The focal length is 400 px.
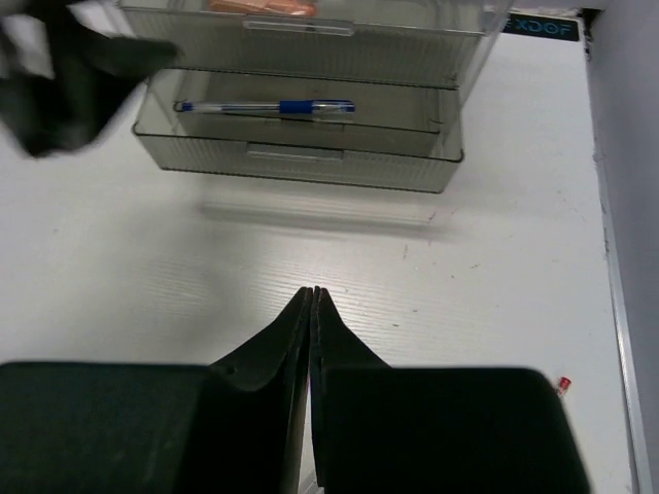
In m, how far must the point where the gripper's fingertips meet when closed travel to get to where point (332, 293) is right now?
0.209

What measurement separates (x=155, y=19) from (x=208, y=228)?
0.174 meters

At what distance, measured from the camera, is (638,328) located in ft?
1.134

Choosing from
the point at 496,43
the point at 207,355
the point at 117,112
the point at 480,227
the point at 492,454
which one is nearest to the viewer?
the point at 492,454

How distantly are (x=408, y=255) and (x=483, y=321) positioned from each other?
0.087 metres

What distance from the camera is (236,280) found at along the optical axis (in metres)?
0.361

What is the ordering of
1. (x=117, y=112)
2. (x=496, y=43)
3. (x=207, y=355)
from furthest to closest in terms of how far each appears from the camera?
(x=496, y=43), (x=207, y=355), (x=117, y=112)

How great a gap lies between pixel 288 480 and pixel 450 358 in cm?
28.5

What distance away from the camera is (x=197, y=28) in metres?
0.275

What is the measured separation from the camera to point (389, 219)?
38.4cm

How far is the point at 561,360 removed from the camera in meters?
0.338

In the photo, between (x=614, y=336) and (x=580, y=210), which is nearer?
(x=614, y=336)

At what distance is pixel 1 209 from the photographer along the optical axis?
0.386 m

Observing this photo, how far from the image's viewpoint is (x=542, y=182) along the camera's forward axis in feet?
1.314

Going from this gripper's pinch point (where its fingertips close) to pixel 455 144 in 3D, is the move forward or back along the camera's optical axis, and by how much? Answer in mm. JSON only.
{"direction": "forward", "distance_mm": 158}

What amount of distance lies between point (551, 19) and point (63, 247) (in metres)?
0.602

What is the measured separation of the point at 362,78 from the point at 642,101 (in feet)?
1.030

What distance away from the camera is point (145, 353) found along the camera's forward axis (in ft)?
1.108

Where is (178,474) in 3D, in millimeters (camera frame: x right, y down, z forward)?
(-11, 16, 30)

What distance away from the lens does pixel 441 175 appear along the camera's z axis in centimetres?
30.6

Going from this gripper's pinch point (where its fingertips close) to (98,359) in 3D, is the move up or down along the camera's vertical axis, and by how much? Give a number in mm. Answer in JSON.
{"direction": "down", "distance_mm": 73}

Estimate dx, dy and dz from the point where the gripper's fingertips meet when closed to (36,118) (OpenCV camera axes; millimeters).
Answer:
(-119, -74, 21)

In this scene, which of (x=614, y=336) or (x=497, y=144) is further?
(x=497, y=144)

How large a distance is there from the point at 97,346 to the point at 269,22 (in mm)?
290

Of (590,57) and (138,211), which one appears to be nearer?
(138,211)

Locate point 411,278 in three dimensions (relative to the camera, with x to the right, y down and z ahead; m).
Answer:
(0.073, 0.023, 0.363)

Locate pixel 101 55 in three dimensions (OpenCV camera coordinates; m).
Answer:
(-0.102, -0.089, 0.178)
